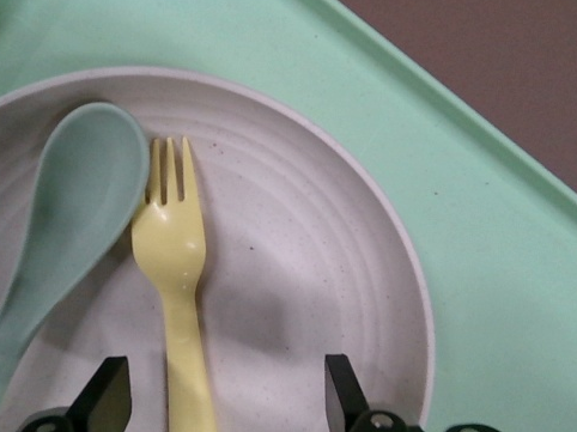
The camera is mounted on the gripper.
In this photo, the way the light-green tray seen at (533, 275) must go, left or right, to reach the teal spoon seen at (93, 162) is left.
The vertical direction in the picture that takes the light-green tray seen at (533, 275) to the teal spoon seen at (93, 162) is up.
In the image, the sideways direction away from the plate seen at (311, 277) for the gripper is left.
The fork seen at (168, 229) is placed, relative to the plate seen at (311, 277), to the left in this shot.
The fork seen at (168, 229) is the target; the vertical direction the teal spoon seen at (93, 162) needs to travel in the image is down.
